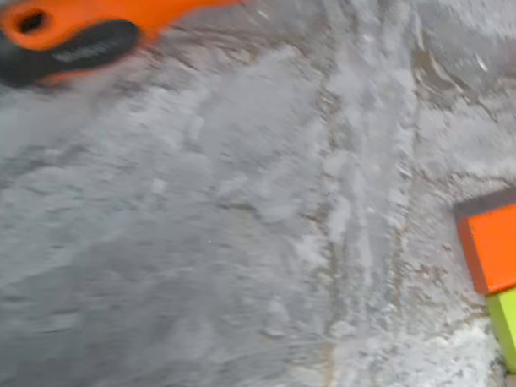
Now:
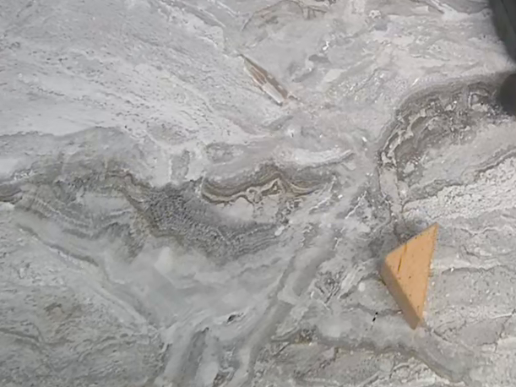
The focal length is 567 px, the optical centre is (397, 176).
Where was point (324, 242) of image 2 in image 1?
out of view
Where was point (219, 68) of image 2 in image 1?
out of view
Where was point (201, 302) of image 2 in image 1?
out of view
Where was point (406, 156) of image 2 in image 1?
out of view
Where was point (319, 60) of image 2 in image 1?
out of view
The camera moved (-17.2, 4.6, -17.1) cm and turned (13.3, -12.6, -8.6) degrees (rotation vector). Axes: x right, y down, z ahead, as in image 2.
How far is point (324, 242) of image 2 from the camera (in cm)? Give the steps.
Same point in image 1: out of view, so can't triangulate
Depth by eye ≈ 36.4 cm
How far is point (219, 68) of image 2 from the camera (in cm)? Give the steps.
Same point in image 1: out of view, so can't triangulate
Depth by eye ≈ 41.7 cm
